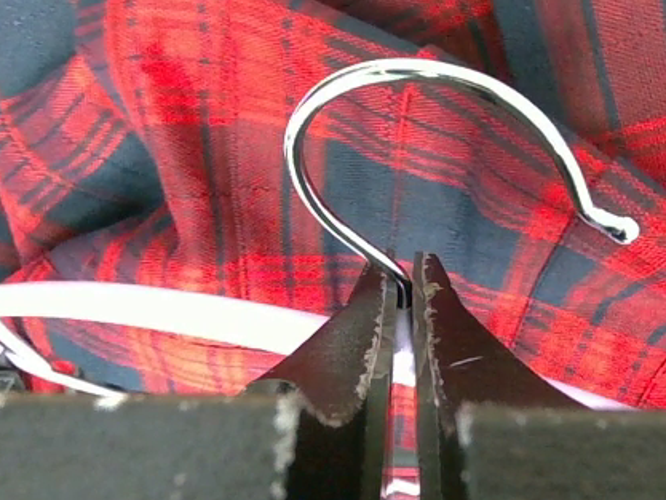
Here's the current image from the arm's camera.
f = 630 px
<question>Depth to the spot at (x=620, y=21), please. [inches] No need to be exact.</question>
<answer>6in</answer>
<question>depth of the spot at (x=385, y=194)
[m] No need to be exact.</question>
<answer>0.19m</answer>
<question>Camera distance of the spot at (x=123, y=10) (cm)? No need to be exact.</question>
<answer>18cm</answer>
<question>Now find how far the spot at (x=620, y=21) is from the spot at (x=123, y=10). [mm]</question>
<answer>136mm</answer>
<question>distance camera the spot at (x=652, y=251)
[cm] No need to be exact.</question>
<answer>14cm</answer>
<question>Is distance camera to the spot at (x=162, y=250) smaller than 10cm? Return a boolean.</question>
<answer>False</answer>
